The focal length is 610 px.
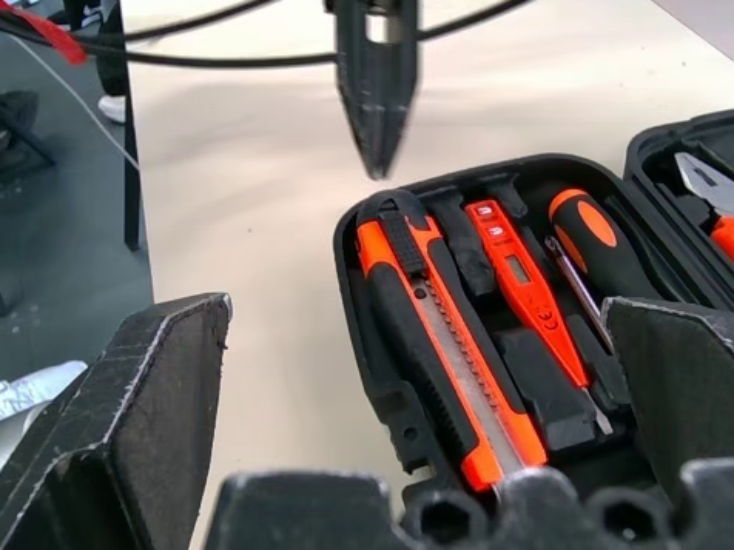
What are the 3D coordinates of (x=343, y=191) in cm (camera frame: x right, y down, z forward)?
(-1.2, -4.5, 33.4)

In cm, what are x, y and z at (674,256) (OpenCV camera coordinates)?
(12.7, -0.8, 25.1)

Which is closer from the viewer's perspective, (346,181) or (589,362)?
(589,362)

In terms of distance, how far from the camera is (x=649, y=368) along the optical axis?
87mm

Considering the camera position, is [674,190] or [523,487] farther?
[674,190]

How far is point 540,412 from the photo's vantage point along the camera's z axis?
0.217m

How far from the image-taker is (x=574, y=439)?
21.3 cm

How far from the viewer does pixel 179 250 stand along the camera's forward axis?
0.315 m

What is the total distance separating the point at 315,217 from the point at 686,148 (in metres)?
0.189

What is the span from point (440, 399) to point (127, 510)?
16.2 centimetres

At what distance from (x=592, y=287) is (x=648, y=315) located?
7.04 inches

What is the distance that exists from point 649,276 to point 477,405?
0.099 metres

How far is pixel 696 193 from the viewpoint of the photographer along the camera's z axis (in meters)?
0.280

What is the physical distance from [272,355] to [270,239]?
0.071 m

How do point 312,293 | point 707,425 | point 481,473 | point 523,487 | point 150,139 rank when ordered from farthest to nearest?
point 150,139 → point 312,293 → point 481,473 → point 707,425 → point 523,487

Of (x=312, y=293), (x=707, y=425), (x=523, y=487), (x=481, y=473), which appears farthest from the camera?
(x=312, y=293)

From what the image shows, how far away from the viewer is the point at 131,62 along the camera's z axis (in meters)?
0.427

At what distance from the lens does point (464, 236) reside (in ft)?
0.901

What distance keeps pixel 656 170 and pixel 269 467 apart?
23.0cm

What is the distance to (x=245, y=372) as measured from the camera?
0.264 meters

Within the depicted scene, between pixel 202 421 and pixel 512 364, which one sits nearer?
pixel 202 421

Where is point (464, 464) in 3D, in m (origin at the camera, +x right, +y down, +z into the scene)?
(0.033, 0.063, 0.202)

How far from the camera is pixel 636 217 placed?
0.271m
